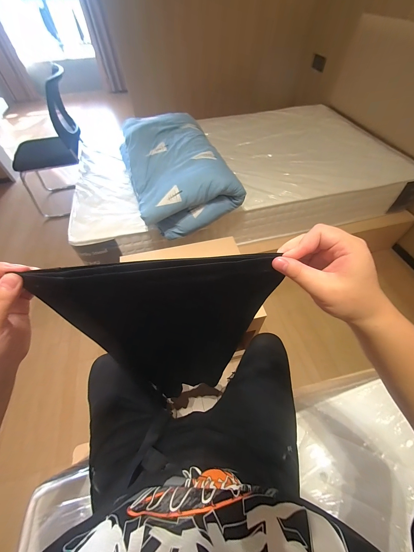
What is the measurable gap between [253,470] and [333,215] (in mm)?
1264

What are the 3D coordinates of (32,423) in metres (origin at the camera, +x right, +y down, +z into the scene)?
(-0.828, 0.701, 1.038)

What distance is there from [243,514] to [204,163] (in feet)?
3.316

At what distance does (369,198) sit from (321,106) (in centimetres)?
118.7

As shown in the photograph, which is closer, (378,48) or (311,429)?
(311,429)

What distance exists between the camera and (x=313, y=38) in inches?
66.15

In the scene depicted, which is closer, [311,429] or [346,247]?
[346,247]

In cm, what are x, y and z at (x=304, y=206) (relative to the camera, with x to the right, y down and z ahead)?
(53.1, -38.0, 119.1)

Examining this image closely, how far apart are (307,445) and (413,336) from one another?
515 mm

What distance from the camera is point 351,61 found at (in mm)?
1559

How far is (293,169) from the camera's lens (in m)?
1.276

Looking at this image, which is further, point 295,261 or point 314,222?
point 314,222

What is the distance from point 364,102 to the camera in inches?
63.97

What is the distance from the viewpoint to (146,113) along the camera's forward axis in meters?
1.760

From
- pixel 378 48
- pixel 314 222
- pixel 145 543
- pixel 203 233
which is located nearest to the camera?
pixel 145 543

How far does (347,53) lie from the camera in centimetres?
155.5

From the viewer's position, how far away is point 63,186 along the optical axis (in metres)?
2.106

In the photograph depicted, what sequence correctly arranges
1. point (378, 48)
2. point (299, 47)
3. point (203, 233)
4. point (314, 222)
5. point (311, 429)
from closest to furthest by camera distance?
point (311, 429) → point (203, 233) → point (314, 222) → point (378, 48) → point (299, 47)

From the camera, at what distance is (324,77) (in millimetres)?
1731

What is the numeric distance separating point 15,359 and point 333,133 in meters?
2.015

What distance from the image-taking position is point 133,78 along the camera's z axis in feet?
5.318

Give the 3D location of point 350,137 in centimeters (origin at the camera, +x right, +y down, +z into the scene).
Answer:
(98.1, -95.0, 149.8)

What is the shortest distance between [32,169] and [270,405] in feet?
6.702
